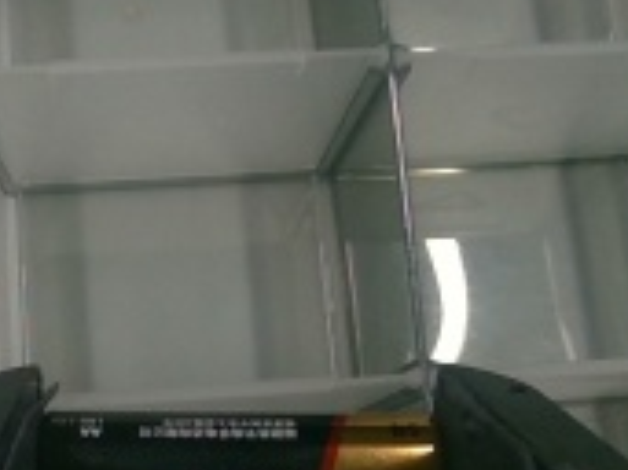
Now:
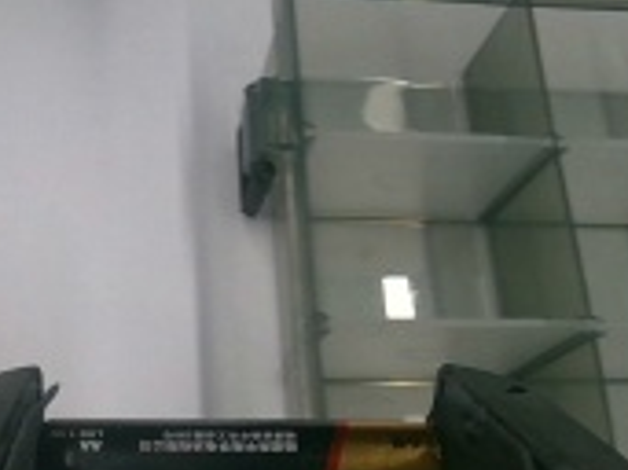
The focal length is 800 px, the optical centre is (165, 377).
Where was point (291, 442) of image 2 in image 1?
on the gripper
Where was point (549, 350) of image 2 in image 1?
[346, 111]
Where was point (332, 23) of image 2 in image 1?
out of view
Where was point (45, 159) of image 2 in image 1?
out of view
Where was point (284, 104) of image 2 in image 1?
out of view
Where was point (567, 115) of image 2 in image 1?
out of view
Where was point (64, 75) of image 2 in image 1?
out of view
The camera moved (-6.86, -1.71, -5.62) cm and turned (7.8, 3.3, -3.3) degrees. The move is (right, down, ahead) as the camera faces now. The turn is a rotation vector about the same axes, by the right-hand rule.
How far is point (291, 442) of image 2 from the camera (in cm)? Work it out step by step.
In image 1: it moves with the camera, so can't triangulate
Estimated depth ≈ 8.5 cm
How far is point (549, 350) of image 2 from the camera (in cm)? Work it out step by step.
In image 1: (346, 111)
Lens distortion: small
Corrected for the turn = (346, 111) rotated by (-7.8, -3.3, 3.3) degrees = (304, 239)
Parallax in x = 304 - 549 = -245 px
Pixels from centre = 304 - 165 = 139 px
Depth = (focal length * move right - pixels from centre * move ahead) / parallax = (800 * (-6.86) - 139 * (-5.62)) / (-245) = (-5488 - (-781.18)) / (-245) = -4706.82 / (-245) = 19.2 cm
